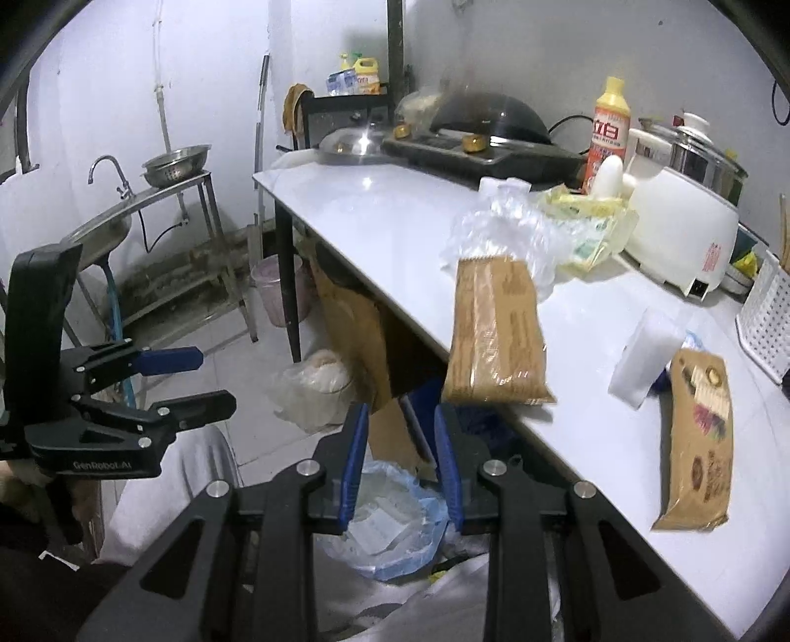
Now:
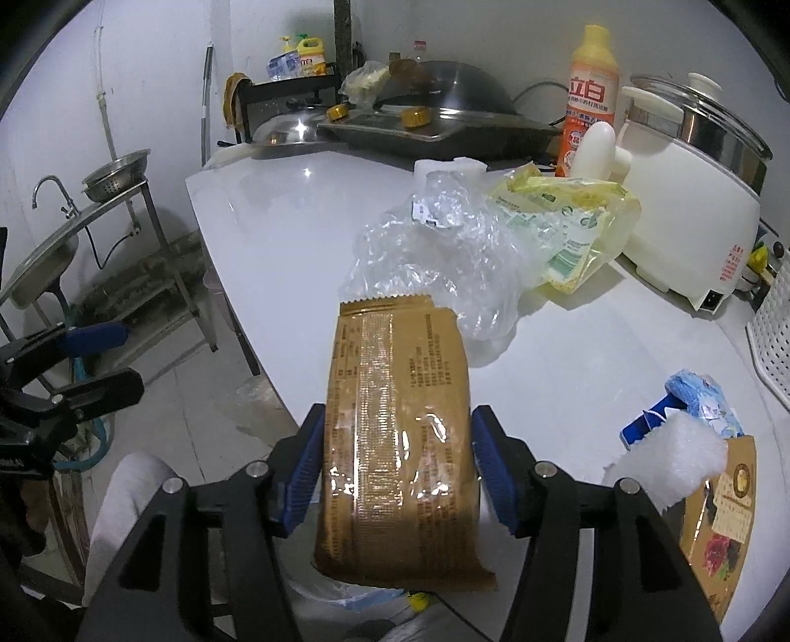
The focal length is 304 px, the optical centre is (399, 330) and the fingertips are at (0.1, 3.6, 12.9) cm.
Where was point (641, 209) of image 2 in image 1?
[638, 217]
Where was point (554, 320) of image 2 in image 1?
[578, 289]
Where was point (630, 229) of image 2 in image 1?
[630, 232]
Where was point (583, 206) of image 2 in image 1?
[599, 215]
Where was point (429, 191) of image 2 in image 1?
[501, 196]
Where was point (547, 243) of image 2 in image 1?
[574, 240]
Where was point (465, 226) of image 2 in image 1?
[524, 219]
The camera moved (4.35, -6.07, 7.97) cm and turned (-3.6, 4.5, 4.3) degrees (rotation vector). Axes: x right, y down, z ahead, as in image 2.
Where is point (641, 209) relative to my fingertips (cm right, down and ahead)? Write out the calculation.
Match in image 1: (638, 217)
Lens distortion: too large to triangulate
Estimated depth ≈ 15.7 cm
Right of the camera ≈ 17.8 cm
Down from the camera ≈ -8.9 cm
From the fingertips = (right, down, depth) − fingertips = (17.8, -8.9, 15.7) − (0.1, 3.6, 12.9) = (17.7, -12.5, 2.8) cm
If I closed now, would that point be between the fingertips? no
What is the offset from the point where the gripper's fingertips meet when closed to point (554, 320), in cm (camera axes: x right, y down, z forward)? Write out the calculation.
Match in image 1: (578, 289)
Lens distortion: too large to triangulate
Estimated depth ≈ 17.5 cm
Right of the camera ≈ 9.9 cm
Down from the camera ≈ -0.6 cm
From the fingertips = (right, down, depth) − fingertips = (9.9, -0.6, 17.5) − (0.1, 3.6, 12.9) = (9.8, -4.2, 4.6) cm
If I closed now, would that point be between the fingertips? no
